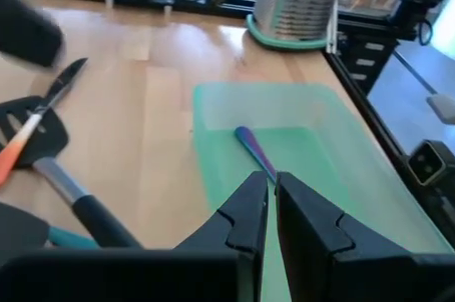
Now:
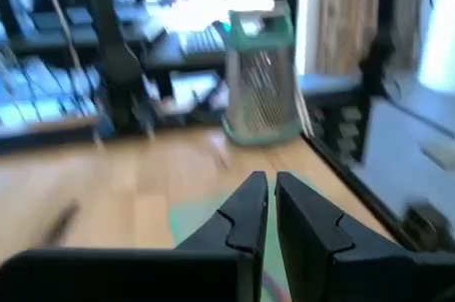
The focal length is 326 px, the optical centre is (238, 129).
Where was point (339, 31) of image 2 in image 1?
out of view
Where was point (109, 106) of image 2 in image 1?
out of view
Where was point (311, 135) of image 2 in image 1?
[332, 53]
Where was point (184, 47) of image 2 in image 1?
out of view
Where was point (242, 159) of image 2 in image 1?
[261, 59]
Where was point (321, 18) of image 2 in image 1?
out of view
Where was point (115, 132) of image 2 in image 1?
out of view
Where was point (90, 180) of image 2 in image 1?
[98, 38]
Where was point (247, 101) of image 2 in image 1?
out of view
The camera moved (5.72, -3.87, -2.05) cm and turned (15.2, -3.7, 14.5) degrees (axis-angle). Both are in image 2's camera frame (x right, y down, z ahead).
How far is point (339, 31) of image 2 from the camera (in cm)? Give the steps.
Same point in image 1: out of view, so can't triangulate
Depth ~ 361.2 cm
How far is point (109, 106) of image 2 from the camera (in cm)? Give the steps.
Same point in image 1: out of view, so can't triangulate
Depth ~ 67.0 cm
